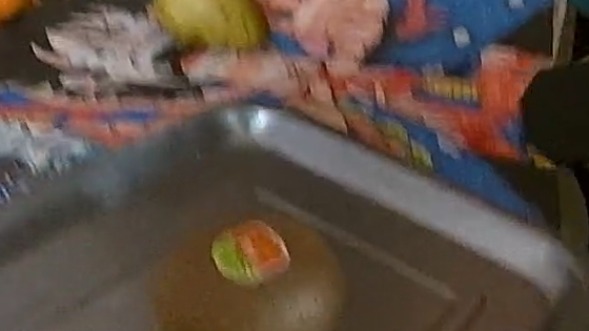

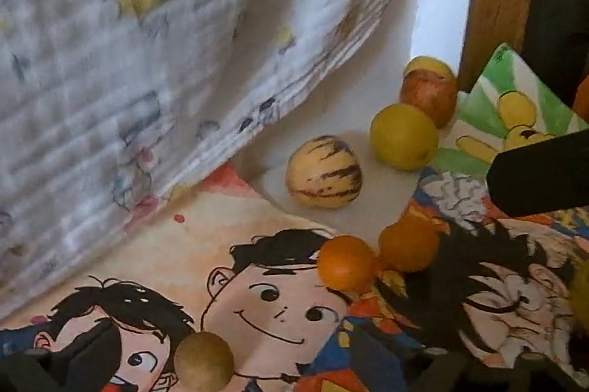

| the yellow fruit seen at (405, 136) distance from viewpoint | 345 millimeters |
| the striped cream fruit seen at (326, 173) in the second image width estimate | 53 millimeters |
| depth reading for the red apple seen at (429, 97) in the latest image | 419 millimeters |
